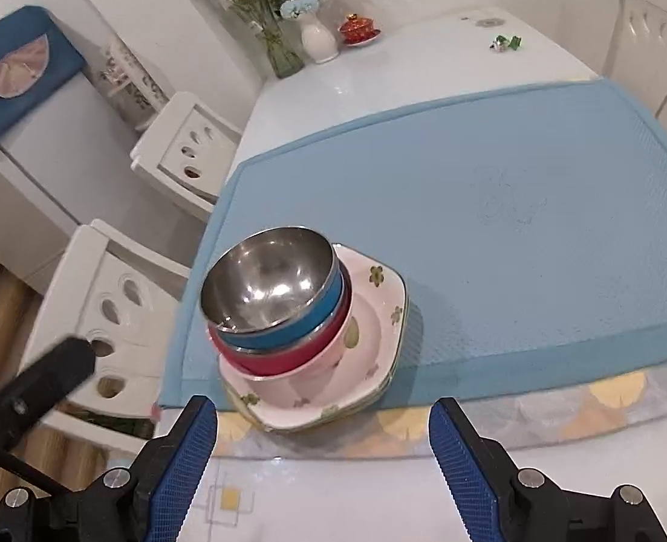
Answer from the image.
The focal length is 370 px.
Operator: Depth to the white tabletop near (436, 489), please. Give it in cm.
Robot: About 26.0 centimeters.
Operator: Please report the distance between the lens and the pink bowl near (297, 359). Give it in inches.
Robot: About 10.9 inches.
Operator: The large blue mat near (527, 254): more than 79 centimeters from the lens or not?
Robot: No.
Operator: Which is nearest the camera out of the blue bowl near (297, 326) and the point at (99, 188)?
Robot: The blue bowl near (297, 326).
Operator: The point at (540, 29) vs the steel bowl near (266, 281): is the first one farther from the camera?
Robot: Yes.
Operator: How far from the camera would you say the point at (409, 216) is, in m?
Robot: About 0.448 meters.
